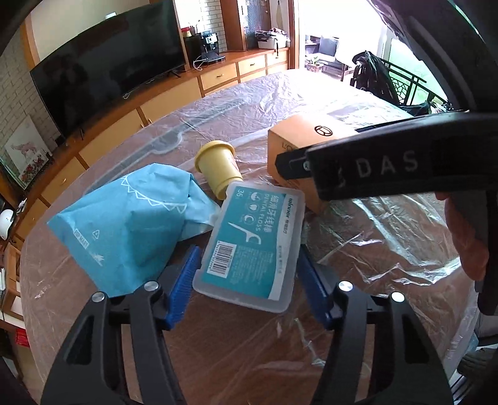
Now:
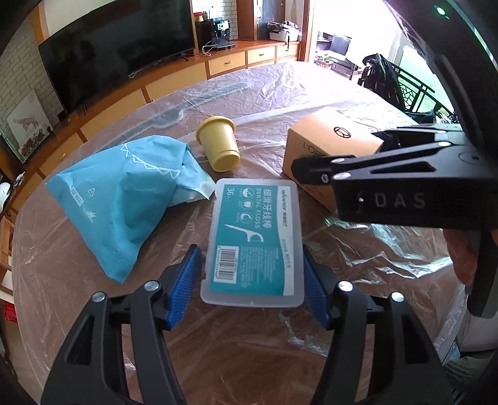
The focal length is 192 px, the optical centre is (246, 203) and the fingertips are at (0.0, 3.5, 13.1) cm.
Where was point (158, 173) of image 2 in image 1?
[164, 209]
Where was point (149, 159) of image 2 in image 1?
[153, 194]
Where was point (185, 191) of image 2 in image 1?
[194, 225]
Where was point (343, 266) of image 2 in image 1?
[360, 283]
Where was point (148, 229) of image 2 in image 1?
[160, 267]
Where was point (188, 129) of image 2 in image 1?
[189, 153]
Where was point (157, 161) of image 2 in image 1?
[161, 196]
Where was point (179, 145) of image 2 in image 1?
[183, 176]
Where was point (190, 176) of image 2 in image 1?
[198, 209]
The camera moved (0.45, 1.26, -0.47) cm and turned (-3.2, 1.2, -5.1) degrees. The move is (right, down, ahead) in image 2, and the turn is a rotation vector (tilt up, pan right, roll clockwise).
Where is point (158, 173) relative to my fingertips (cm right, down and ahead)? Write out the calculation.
Same point in image 1: (164, 209)
Lens distortion: too large to triangulate
Estimated depth ≈ 11.3 cm
Right of the camera ≈ -5.7 cm
Down from the camera ≈ -1.9 cm
From the fingertips = (right, down, depth) - fingertips = (-5.7, -1.9, 11.3) - (0.0, 3.5, 13.1) = (-5.7, -5.4, -1.8) cm
If I closed now, would that point be between the fingertips? no
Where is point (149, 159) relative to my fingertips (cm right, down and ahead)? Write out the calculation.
Same point in image 1: (153, 194)
Lens distortion: too large to triangulate
Estimated depth ≈ 11.6 cm
Right of the camera ≈ -6.6 cm
Down from the camera ≈ -3.0 cm
From the fingertips = (right, down, depth) - fingertips = (-6.6, -3.0, 11.6) - (0.0, 3.5, 13.1) = (-6.6, -6.5, -1.5) cm
If I closed now, would that point be between the fingertips? no
